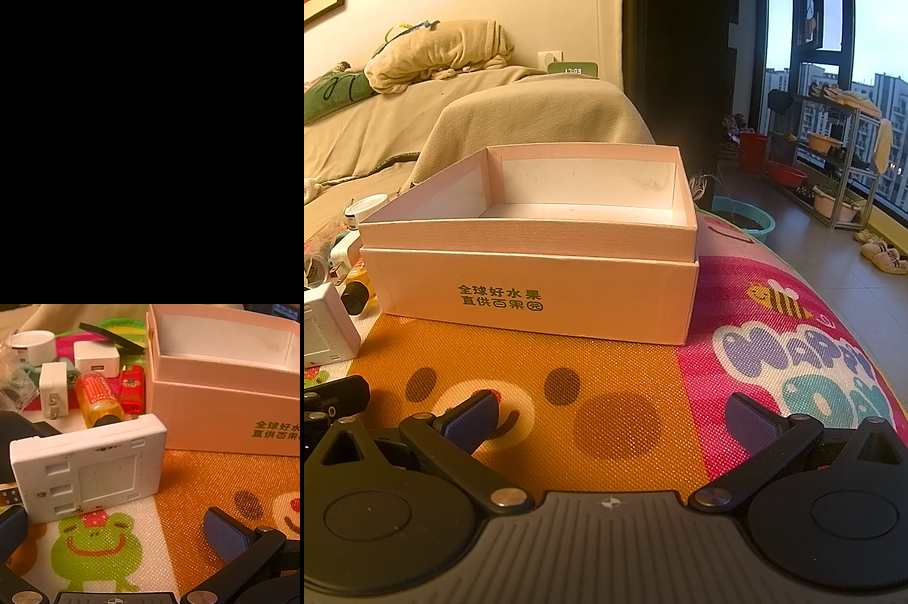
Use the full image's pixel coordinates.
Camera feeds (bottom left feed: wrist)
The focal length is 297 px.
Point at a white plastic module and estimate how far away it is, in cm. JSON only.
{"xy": [90, 468], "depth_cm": 14.3}
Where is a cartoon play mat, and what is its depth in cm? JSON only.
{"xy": [105, 543], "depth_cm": 14.8}
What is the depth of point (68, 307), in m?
0.412
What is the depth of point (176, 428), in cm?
19.7
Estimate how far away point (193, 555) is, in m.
0.142
